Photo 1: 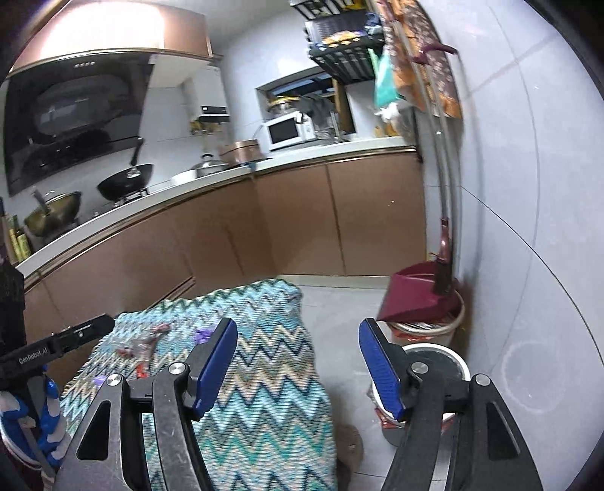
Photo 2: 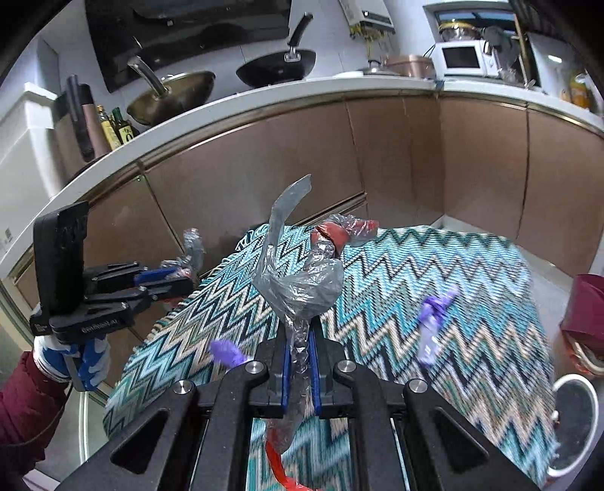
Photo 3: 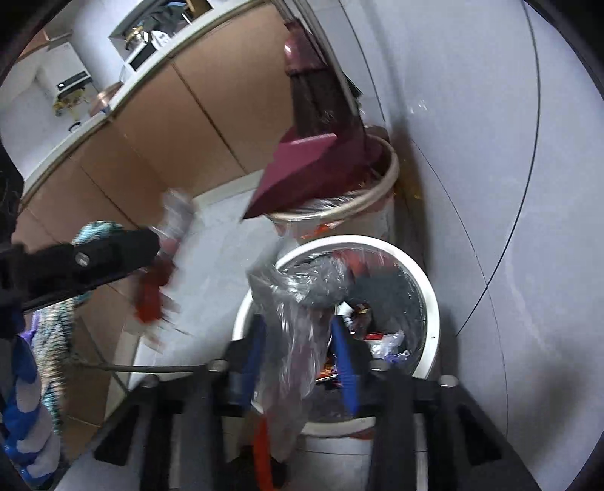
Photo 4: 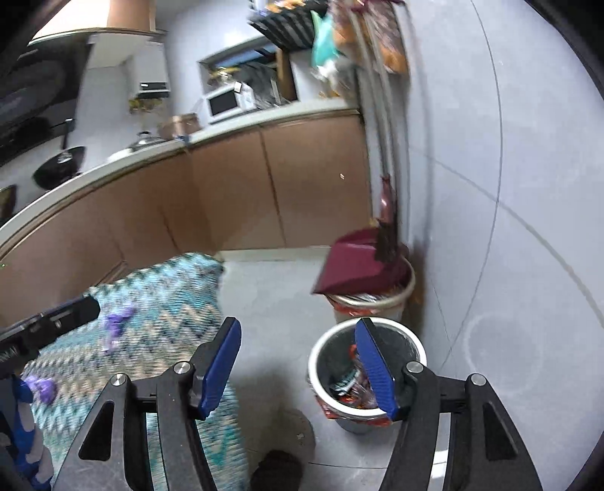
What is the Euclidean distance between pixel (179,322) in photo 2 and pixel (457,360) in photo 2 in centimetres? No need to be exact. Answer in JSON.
{"estimate_cm": 42}
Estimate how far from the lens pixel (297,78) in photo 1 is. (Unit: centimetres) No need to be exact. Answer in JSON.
{"estimate_cm": 144}
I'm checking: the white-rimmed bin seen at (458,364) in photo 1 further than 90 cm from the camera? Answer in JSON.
{"estimate": false}
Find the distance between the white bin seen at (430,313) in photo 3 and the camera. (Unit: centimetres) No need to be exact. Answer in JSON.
{"estimate_cm": 20}
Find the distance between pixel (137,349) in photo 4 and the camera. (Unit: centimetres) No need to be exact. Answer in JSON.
{"estimate_cm": 28}
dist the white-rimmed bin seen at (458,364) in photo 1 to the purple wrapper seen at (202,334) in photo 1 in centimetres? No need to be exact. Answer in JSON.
{"estimate_cm": 61}
